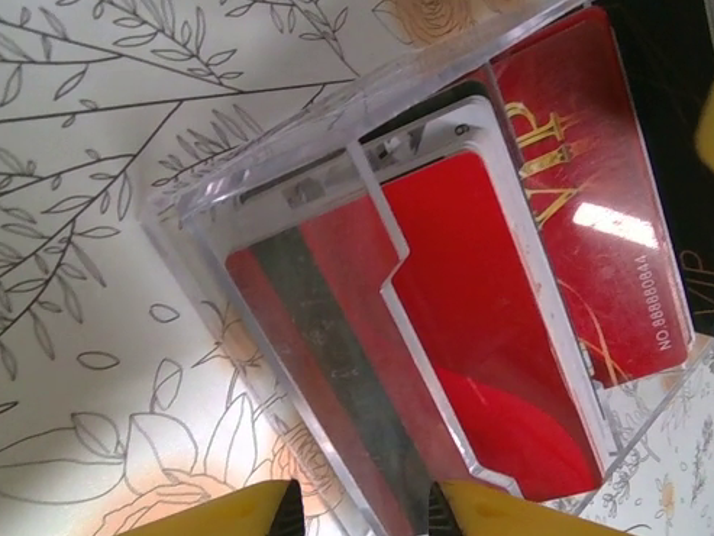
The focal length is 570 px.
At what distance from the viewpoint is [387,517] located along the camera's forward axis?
139 mm

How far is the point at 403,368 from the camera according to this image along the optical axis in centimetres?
11.7

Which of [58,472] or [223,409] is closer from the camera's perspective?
[58,472]

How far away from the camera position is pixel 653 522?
271 mm

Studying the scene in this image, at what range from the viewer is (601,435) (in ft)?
0.413

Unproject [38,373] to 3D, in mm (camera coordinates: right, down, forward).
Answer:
(-57, 19, 99)

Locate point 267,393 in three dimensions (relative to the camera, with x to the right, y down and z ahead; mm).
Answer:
(-21, 29, 130)

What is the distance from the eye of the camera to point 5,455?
0.095 meters

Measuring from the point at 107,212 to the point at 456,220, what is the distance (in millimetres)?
67

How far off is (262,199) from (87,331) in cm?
4.2

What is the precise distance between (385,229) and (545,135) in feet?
0.142

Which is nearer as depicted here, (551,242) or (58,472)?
(58,472)

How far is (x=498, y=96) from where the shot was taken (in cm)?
10.9

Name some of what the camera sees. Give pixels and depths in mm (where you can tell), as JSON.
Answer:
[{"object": "clear plastic case", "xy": [264, 183]}, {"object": "thin glossy credit cards", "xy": [467, 313], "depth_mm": 113}]

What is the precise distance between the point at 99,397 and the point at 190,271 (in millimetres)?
31

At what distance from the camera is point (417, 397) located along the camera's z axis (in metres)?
0.120

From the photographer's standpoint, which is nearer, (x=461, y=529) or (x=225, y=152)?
(x=461, y=529)

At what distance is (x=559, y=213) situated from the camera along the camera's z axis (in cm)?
12.8
